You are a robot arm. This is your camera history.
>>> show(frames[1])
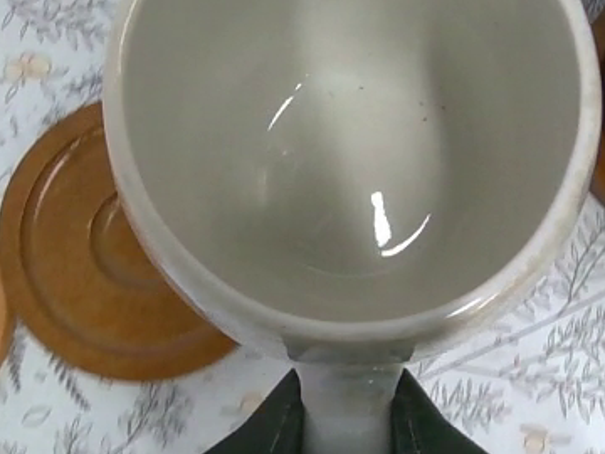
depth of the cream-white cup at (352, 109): 15 cm.
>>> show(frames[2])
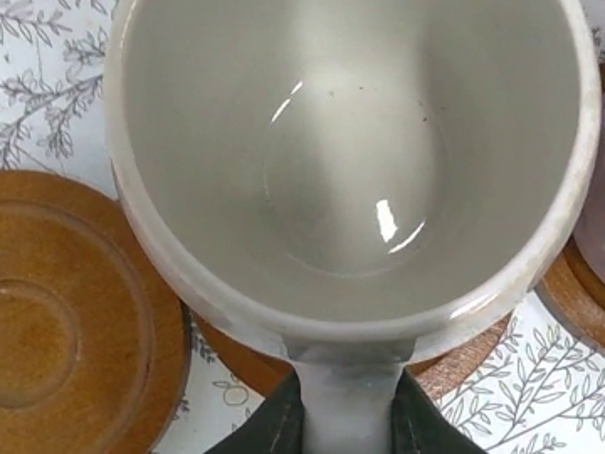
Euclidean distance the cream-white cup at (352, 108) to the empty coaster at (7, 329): 14 cm.
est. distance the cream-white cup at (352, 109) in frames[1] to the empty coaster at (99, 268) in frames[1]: 14 cm.
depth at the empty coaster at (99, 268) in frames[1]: 25 cm.
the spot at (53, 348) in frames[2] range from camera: 21 cm.
